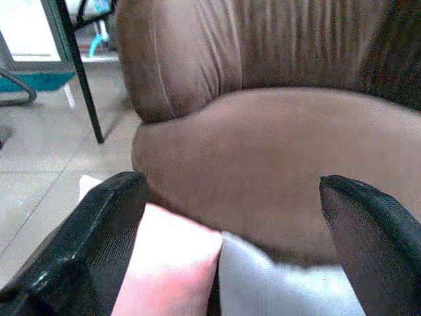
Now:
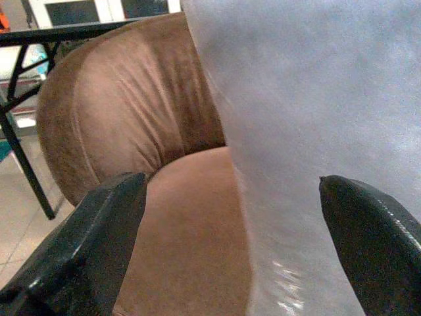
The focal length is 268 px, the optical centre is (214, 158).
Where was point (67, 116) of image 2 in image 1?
[147, 19]
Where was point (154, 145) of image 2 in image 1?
[216, 72]
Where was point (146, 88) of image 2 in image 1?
[218, 12]
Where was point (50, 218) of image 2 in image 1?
[100, 142]
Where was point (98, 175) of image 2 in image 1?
[165, 84]
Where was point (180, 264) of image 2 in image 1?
[238, 167]
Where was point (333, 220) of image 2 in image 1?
on the gripper
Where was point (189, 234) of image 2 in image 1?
[248, 146]
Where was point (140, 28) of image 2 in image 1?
out of view
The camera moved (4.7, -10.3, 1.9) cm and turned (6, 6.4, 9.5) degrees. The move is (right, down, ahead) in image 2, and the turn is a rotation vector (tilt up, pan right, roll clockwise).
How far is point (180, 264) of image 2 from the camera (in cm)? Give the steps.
Same point in image 1: (238, 167)
Lens distortion: small
Without the rotation = (238, 167) rotated by (-6, -6.4, -9.5) degrees = (212, 193)
Disparity in y = 193 − 264 = -71 px
Pixels from centre = 193 − 158 = 35 px
Depth = (focal length × move down − pixels from centre × move ahead) ÷ disparity = (268 × (-10.3) − 35 × 1.9) ÷ (-71) = (-2760.4 − 66.5) ÷ (-71) = -2826.9 ÷ (-71) = 39.8 cm
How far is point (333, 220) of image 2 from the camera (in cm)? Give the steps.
Same point in image 1: it moves with the camera, so can't triangulate
Depth by eye ≈ 9.4 cm
